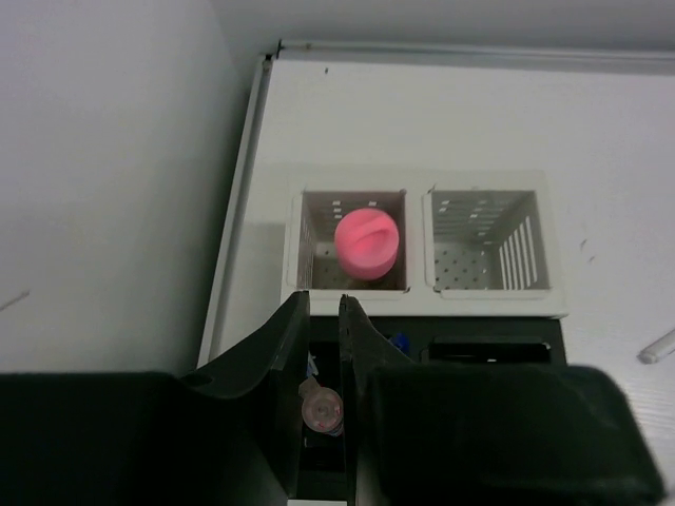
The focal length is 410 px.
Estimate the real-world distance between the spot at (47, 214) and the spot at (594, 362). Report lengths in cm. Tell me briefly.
roughly 46.6 cm
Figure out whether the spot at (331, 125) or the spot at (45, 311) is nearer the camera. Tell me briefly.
Should be the spot at (45, 311).
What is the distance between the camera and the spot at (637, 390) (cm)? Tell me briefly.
36.5 cm, roughly.
